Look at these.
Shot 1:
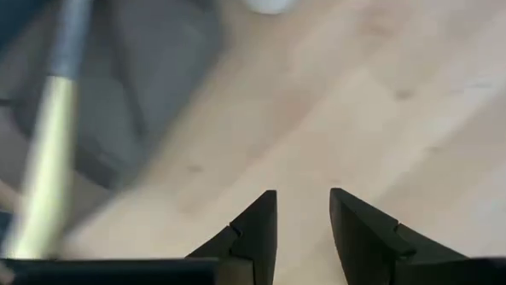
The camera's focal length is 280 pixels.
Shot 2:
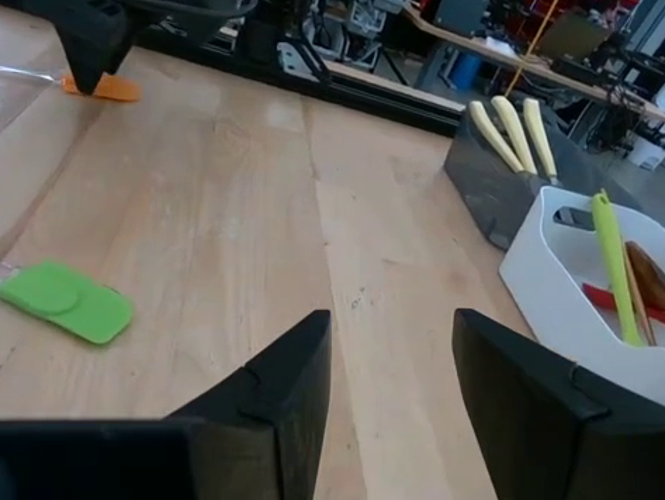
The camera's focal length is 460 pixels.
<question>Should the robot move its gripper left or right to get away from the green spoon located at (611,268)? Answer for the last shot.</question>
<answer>left</answer>
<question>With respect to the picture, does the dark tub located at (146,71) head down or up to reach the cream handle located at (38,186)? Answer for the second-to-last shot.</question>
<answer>down</answer>
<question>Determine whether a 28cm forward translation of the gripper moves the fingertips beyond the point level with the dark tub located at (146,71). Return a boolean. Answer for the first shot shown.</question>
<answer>true</answer>
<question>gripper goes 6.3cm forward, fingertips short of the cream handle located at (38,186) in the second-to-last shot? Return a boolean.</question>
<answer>true</answer>
